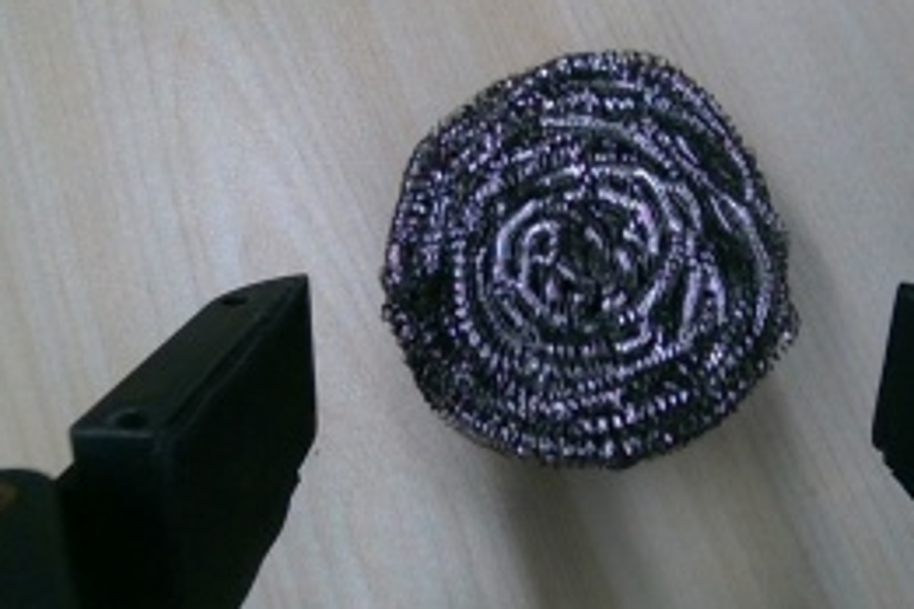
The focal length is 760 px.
the round steel wool scrubber physical width = 2.1 inches.
the round steel wool scrubber depth = 3.8 inches.
